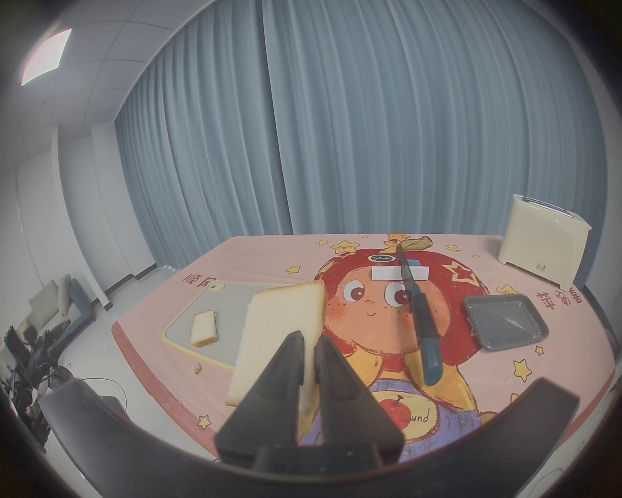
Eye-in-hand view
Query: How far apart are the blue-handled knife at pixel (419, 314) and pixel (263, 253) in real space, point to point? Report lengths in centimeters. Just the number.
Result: 45.7
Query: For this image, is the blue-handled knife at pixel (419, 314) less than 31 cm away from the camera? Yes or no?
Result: yes
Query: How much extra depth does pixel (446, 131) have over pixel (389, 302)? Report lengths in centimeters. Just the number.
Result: 35.1
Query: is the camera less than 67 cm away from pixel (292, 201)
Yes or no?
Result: no
